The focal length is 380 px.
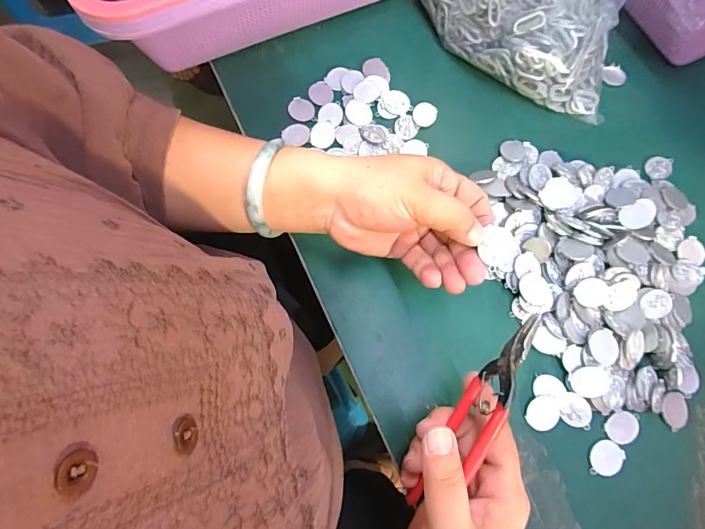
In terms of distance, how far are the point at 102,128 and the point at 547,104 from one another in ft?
1.182

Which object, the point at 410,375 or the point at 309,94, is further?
the point at 309,94

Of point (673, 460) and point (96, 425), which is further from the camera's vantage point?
point (673, 460)

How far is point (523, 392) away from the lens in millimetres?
291

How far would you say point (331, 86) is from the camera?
360mm

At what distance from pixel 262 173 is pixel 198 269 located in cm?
8.8

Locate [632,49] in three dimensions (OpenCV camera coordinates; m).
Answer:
(0.281, -0.215, 0.383)

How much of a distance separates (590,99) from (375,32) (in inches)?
8.35

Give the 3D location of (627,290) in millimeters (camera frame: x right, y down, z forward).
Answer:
(211, 20, 293)

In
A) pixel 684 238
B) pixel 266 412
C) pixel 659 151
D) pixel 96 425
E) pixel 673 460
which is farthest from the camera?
pixel 659 151

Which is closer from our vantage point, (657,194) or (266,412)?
(266,412)

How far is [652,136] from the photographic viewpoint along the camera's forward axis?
1.177ft

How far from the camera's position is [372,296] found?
1.027 ft

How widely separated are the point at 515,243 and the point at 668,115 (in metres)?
0.216

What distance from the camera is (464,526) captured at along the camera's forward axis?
189 mm

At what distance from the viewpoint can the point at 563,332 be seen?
0.294 m

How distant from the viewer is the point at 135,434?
0.136 meters

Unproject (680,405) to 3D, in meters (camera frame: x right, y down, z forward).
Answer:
(0.247, 0.106, 0.287)

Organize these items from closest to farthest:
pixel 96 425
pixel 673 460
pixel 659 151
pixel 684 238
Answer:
pixel 96 425 → pixel 673 460 → pixel 684 238 → pixel 659 151

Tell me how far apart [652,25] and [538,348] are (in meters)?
0.339

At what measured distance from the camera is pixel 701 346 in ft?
0.996

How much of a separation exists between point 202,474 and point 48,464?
5.3 cm

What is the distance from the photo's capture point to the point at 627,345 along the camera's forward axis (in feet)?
0.934
